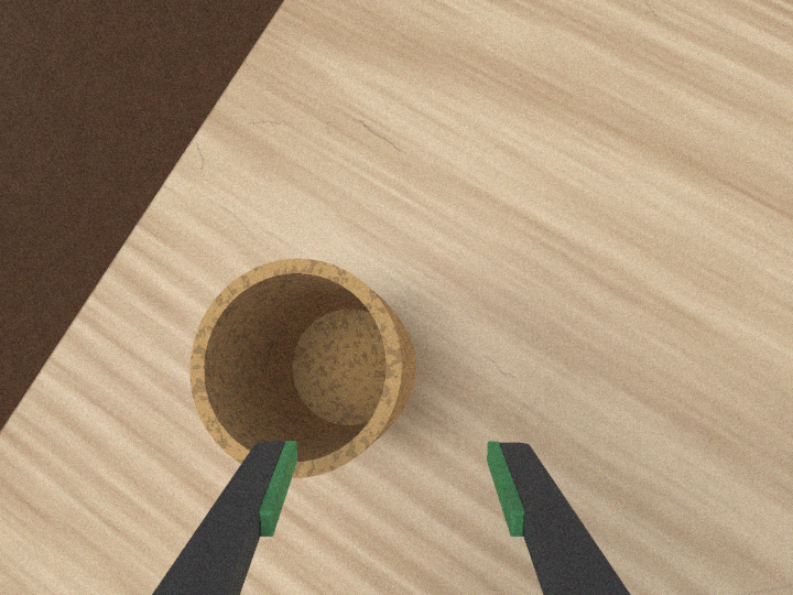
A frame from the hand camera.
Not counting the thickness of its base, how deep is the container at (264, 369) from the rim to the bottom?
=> 6.8cm
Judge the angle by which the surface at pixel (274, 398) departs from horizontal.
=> 87°
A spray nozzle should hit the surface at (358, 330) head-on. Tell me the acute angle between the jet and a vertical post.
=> 0°
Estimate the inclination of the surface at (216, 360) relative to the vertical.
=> 0°
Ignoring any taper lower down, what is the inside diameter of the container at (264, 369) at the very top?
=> 4.7cm
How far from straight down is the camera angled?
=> 10°
